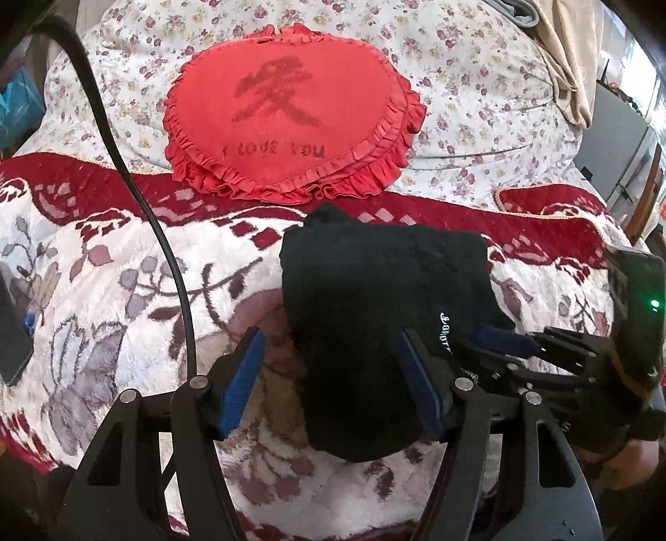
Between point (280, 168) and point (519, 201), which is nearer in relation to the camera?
point (280, 168)

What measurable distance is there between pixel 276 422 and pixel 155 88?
0.56 meters

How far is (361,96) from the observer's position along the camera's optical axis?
29.5 cm

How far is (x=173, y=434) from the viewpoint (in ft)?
0.17

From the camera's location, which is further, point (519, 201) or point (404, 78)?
point (519, 201)

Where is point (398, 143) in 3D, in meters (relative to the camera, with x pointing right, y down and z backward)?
(0.105, -0.200, -0.348)

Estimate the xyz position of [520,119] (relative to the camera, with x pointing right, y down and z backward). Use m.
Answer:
(0.493, -0.399, -0.435)

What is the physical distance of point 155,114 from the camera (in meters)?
0.32

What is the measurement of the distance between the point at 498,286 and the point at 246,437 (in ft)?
0.98

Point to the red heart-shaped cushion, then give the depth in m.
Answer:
(291, 117), 0.278 m

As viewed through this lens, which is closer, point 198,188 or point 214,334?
point 214,334

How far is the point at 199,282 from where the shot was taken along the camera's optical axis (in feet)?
0.67

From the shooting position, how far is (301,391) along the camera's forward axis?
17.0 cm

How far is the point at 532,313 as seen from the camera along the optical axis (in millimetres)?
252

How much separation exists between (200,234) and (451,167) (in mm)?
475

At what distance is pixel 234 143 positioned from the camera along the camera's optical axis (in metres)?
0.28

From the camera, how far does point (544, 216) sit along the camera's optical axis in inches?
15.15

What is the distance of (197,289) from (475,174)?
0.56m
